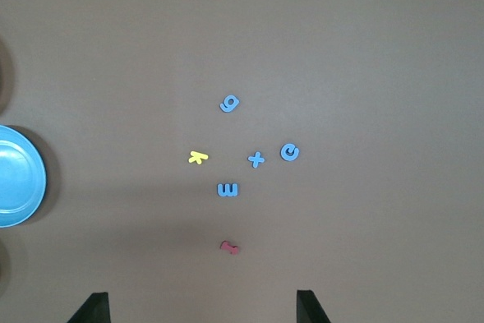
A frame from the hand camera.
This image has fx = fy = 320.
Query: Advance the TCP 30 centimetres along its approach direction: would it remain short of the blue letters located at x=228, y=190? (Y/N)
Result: Y
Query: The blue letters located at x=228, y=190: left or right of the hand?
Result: I'd say right.
